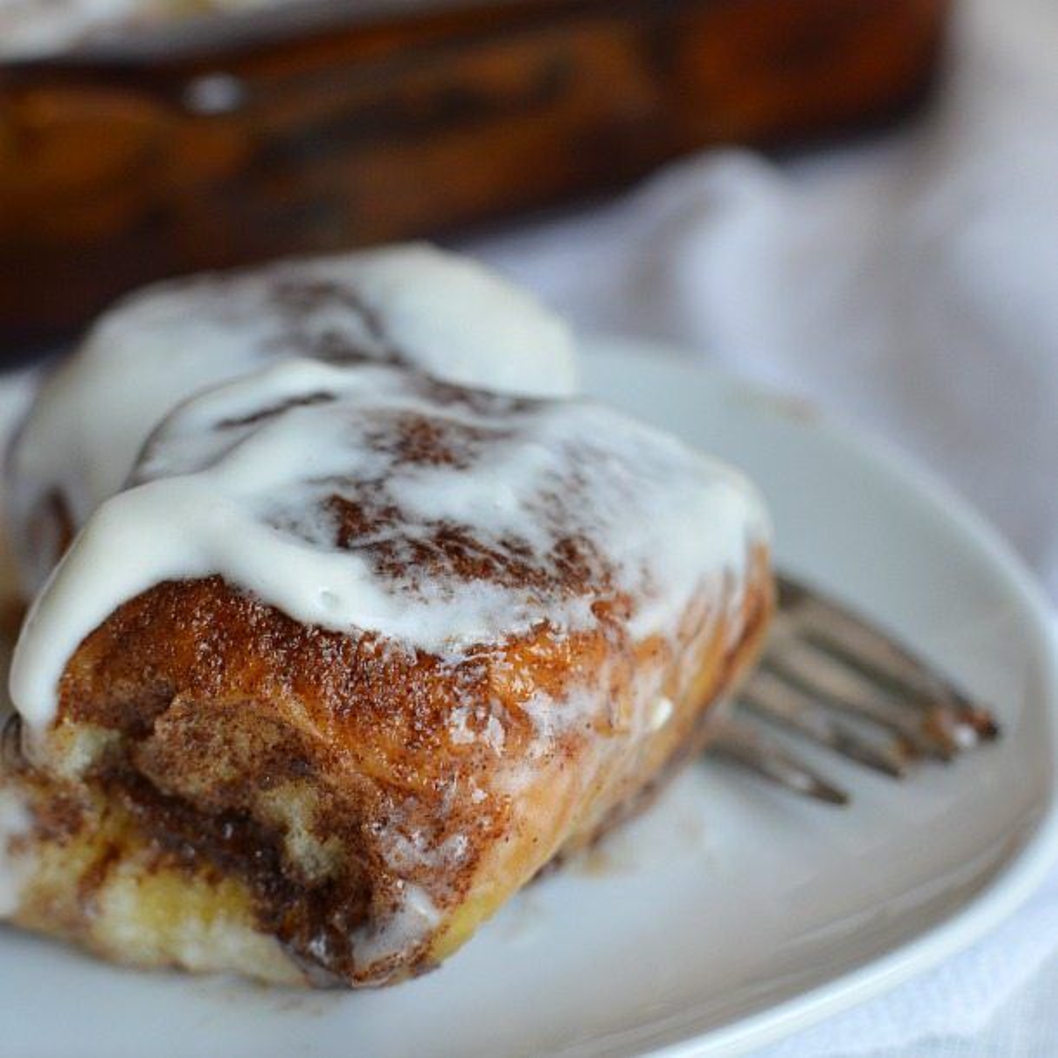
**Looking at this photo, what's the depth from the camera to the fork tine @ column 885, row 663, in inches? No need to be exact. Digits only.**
13

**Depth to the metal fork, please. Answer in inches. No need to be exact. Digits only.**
13

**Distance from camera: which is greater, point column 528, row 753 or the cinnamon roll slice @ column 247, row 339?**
cinnamon roll slice @ column 247, row 339

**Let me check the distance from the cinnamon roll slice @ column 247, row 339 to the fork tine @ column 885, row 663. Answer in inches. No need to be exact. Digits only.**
4

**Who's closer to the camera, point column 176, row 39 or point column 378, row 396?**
point column 378, row 396

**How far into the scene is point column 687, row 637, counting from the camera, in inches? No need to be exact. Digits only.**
12

